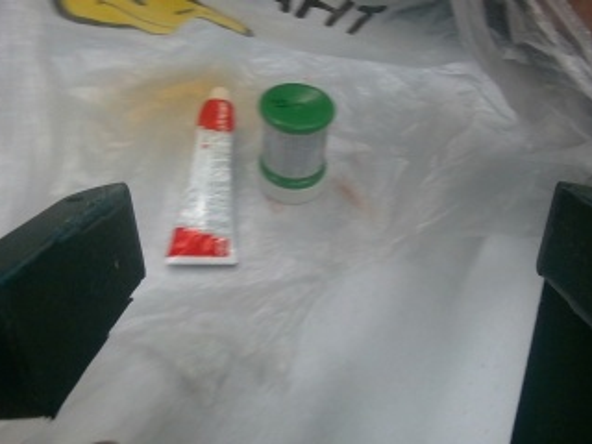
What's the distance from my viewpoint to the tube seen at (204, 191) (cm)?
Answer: 22.5 cm.
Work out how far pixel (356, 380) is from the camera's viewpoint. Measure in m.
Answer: 0.170 m.
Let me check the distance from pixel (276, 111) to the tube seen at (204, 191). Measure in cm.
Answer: 6.1 cm.
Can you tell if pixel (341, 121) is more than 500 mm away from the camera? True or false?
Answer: False.
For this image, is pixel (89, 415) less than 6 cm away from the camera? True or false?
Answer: False.
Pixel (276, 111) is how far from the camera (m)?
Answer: 0.201 m.
